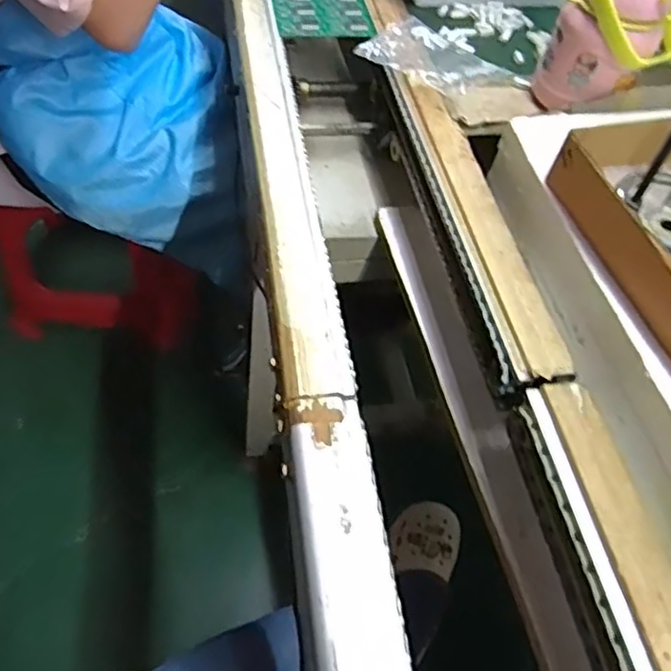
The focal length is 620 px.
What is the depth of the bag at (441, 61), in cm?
73.8
